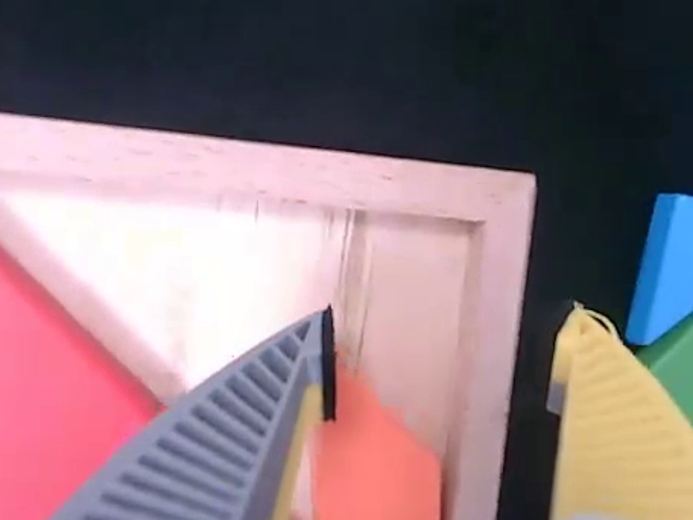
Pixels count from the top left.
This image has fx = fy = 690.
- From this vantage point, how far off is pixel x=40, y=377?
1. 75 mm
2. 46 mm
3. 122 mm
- 3.
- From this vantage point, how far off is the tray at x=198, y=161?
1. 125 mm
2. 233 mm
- 1.
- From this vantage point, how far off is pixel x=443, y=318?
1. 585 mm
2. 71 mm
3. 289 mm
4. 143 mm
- 4.
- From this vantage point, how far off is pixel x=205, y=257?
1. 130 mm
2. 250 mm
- 1.
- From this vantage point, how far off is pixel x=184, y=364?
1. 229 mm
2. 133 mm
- 2.
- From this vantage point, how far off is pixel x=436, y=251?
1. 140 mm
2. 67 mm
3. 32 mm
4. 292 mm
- 1.
